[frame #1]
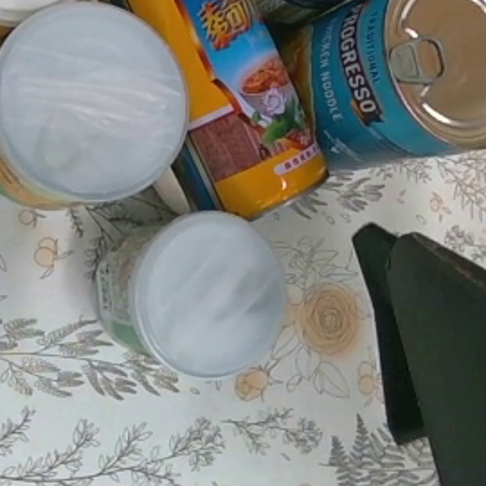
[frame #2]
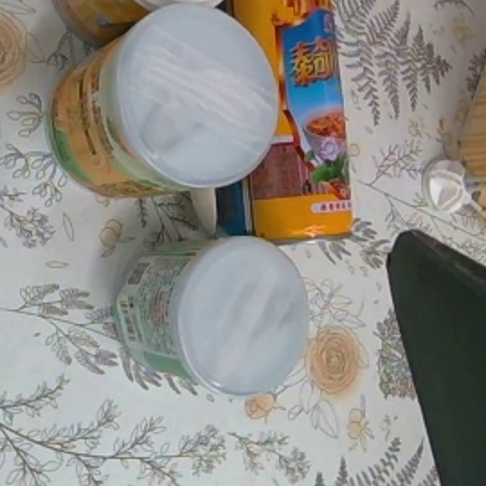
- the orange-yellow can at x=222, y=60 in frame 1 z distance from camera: 31 cm.
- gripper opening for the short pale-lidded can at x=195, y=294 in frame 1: 9 cm.
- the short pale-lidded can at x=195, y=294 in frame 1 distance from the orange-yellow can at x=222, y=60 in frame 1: 10 cm.
